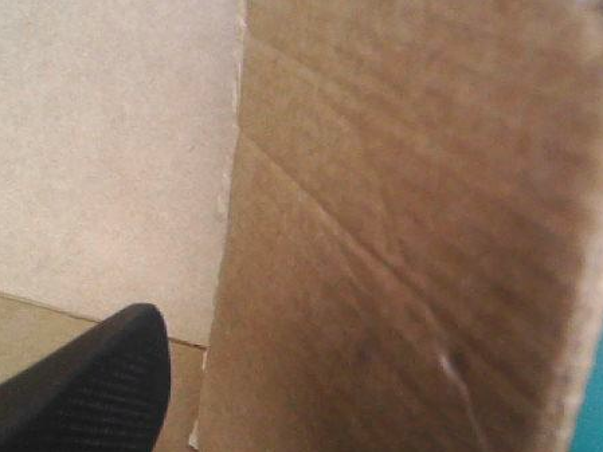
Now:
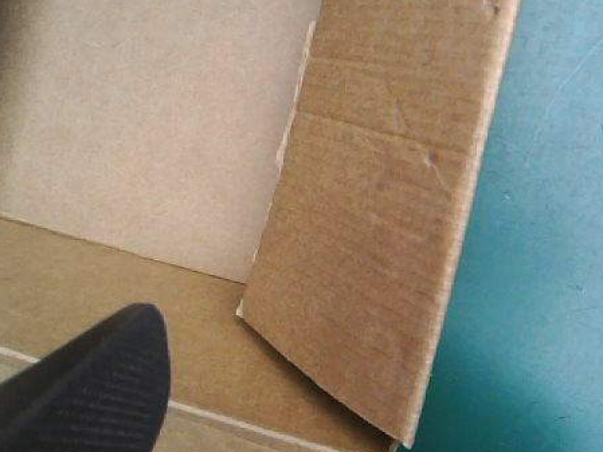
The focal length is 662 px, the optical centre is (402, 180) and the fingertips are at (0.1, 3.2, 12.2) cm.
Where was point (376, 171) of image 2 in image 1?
[355, 322]
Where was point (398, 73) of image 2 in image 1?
[380, 125]
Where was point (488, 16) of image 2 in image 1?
[593, 43]
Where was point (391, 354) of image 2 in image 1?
out of view
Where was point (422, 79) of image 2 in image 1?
[428, 163]
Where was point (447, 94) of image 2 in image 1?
[486, 228]
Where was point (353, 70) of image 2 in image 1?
[307, 86]
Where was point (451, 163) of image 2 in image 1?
[499, 405]
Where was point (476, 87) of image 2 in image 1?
[558, 242]
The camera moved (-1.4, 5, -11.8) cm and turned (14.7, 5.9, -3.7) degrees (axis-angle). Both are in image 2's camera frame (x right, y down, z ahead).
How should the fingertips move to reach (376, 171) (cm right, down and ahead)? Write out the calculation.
Match in image 1: (355, 322)
Lens distortion: small
Corrected for the turn = (355, 322) rotated by (-14.7, -5.9, 3.7) degrees = (261, 512)
Shift in y = 512 − 171 = 341 px
Pixels from centre = 512 − 180 = 332 px
Depth = (focal length × move down − pixels from centre × move ahead) / shift = (662 × 5 − 332 × (-11.8)) / 341 = (3310 − (-3917.6)) / 341 = 7227.6 / 341 = 21.2 cm
Right of the camera = (x − centre x) × depth / focal length = (376 − 402) × 21.2 / 662 = -0.8 cm
Down from the camera = (y − centre y) × depth / focal length = (171 − 180) × 21.2 / 662 = -0.3 cm
Offset = (right, down, depth) − fingertips = (-0.8, -0.3, 21.2) − (0.1, 3.2, 12.2) = (-0.9, -3.5, 9.0) cm
Between the fingers? no
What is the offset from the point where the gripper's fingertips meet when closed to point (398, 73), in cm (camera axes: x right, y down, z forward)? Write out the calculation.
Match in image 1: (380, 125)
Lens distortion: small
Corrected for the turn = (380, 125) rotated by (-14.7, -5.9, 3.7) degrees = (308, 293)
Shift in y = 293 − 73 = 220 px
Pixels from centre = 293 − 180 = 113 px
Depth = (focal length × move down − pixels from centre × move ahead) / shift = (662 × 5 − 113 × (-11.8)) / 220 = (3310 − (-1333.4)) / 220 = 4643.4 / 220 = 21.1 cm
Right of the camera = (x − centre x) × depth / focal length = (398 − 402) × 21.1 / 662 = -0.1 cm
Down from the camera = (y − centre y) × depth / focal length = (73 − 180) × 21.1 / 662 = -3.4 cm
Offset = (right, down, depth) − fingertips = (-0.1, -3.4, 21.1) − (0.1, 3.2, 12.2) = (-0.2, -6.6, 8.9) cm
Between the fingers? no
